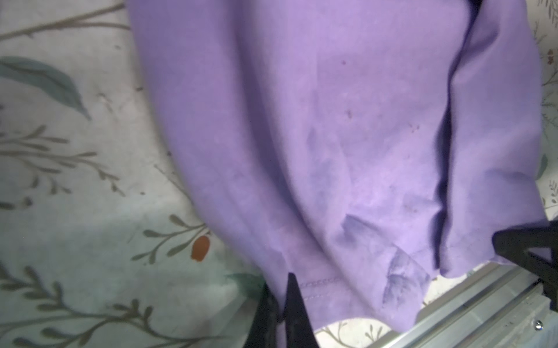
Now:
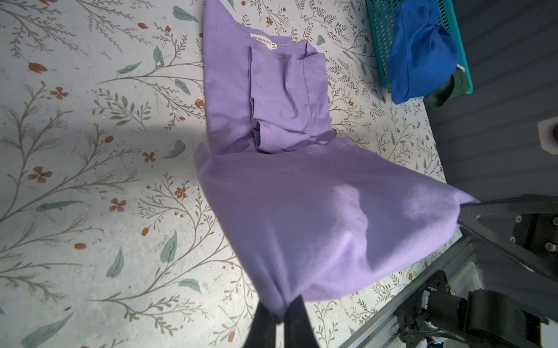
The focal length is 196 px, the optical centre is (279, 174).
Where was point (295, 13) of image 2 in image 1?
out of view
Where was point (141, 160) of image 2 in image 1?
out of view
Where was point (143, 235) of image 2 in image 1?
out of view
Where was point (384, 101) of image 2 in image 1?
out of view
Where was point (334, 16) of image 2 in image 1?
out of view
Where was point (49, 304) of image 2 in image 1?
out of view
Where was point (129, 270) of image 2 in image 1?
out of view
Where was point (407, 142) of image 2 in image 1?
out of view
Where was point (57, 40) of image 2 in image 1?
out of view
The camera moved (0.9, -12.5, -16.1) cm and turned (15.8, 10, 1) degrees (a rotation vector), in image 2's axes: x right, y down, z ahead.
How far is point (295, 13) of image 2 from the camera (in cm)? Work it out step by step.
Same point in image 1: out of view, so can't triangulate
Depth ≈ 37.5 cm
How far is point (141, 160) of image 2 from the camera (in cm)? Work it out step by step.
Same point in image 1: out of view, so can't triangulate
Depth ≈ 21.4 cm
